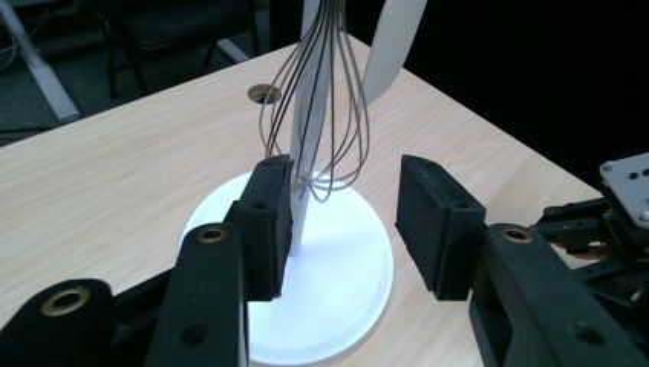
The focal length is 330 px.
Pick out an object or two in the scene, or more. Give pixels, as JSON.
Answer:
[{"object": "wire bulb", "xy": [319, 115]}]

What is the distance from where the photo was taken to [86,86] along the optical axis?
1.355m

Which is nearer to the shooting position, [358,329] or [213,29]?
[358,329]

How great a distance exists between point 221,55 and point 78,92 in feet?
2.069

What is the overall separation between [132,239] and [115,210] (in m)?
0.042

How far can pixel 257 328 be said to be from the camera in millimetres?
278

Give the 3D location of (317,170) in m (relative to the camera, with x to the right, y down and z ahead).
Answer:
(-0.008, -0.017, 0.412)

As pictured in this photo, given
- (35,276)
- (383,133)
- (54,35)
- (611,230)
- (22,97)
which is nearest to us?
(611,230)

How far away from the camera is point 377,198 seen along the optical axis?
39.7 cm

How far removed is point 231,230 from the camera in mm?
74

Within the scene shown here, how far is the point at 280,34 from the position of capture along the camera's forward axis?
148.1 cm

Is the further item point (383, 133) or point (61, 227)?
point (383, 133)

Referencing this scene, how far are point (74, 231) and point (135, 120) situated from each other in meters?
0.164

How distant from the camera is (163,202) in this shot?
352 mm

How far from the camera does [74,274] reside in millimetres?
294

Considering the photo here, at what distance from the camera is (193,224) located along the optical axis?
329 mm

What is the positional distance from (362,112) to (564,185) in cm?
30.0

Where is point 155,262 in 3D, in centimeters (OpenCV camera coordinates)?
(-15.9, 7.4, 31.1)
